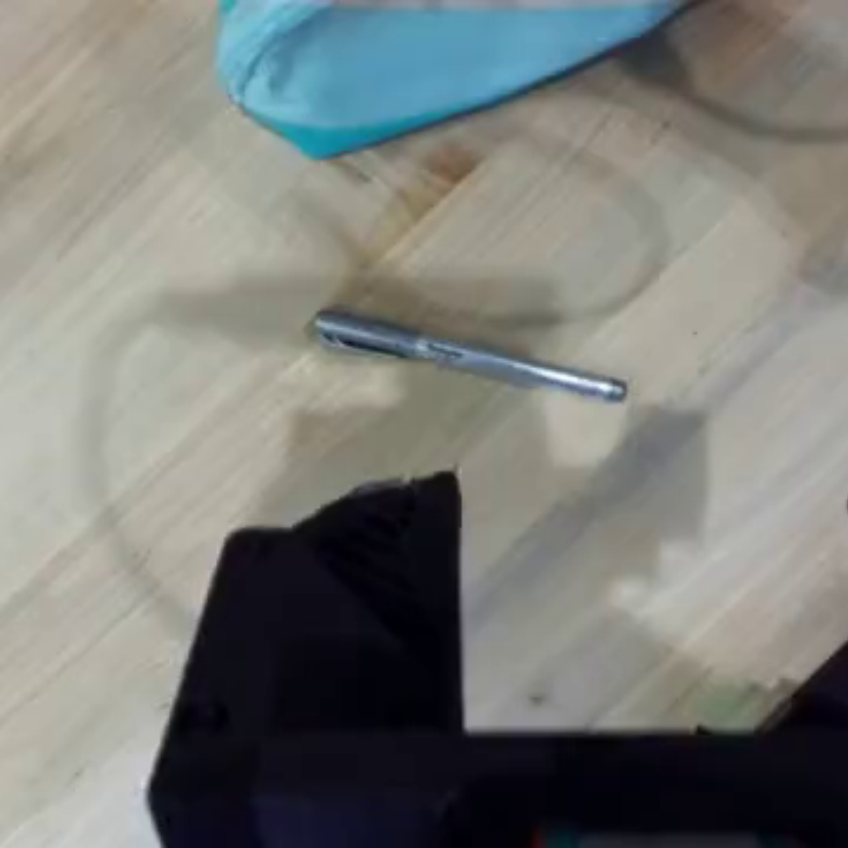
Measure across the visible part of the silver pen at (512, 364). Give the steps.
Actual span: about 14.4 cm
Edges: (311, 323), (627, 389)
Span in pixels = sqrt((627 - 311)^2 + (389 - 323)^2) = 323 px
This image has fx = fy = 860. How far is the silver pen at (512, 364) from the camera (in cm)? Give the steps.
Distance = focal length * actual span / span in pixels = 860 * 14.4 / 323 = 38.3 cm
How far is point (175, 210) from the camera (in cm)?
36.8
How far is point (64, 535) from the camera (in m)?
0.373
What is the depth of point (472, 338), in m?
0.386
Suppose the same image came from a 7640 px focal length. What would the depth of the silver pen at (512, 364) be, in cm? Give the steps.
Distance = focal length * actual span / span in pixels = 7640 * 14.4 / 323 = 340.6 cm
